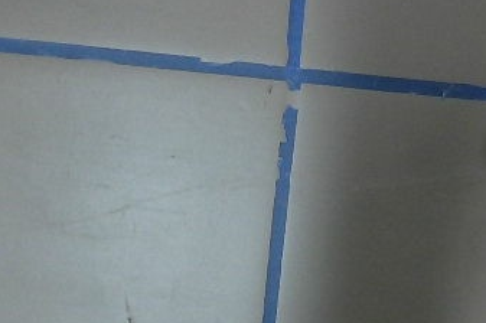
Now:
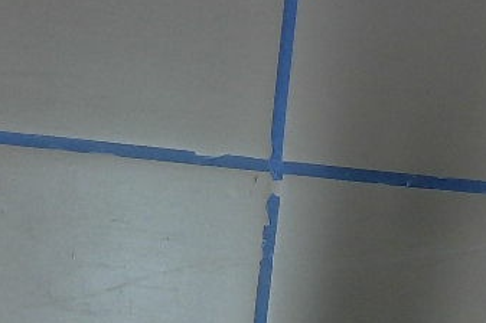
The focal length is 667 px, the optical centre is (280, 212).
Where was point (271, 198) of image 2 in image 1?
[288, 110]
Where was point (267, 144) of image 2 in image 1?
[283, 50]
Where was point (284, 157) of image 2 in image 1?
[303, 64]
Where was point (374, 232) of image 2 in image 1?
[404, 149]
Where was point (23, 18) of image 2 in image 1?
out of view
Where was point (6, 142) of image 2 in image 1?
out of view
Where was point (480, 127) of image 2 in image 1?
out of view
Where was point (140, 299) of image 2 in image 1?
[145, 222]
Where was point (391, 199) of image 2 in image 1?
[425, 111]
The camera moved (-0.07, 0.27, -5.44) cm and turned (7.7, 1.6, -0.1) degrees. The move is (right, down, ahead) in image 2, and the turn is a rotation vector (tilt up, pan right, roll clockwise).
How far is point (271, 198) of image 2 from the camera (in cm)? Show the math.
Match in image 1: (288, 110)
Lens distortion: small
Corrected for the turn = (288, 110) rotated by (-7.7, -1.6, 0.1) degrees = (269, 200)
Shift in x = 269 − 271 = -2 px, too small to triangulate
Depth by eye ≈ 51.1 cm
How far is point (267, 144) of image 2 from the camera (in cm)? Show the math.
Match in image 1: (283, 50)
Lens distortion: small
Corrected for the turn = (283, 50) rotated by (-7.7, -1.6, 0.1) degrees = (265, 142)
Shift in x = 265 − 267 = -2 px, too small to triangulate
Depth by eye ≈ 50.7 cm
